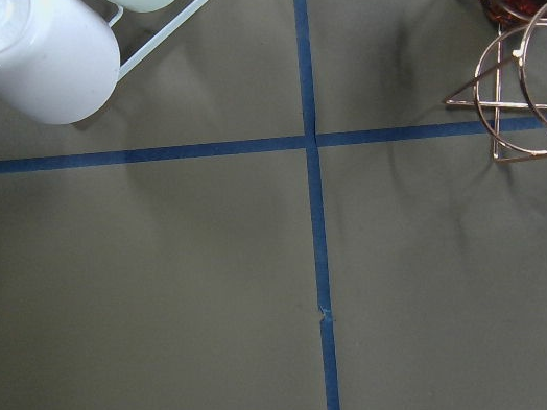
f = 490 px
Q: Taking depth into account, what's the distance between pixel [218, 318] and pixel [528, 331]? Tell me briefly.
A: Roughly 24.1 cm in a straight line.
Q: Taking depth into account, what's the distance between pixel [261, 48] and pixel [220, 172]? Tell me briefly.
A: Roughly 10.1 cm in a straight line.
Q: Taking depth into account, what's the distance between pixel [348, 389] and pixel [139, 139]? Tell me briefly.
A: Roughly 25.4 cm in a straight line.
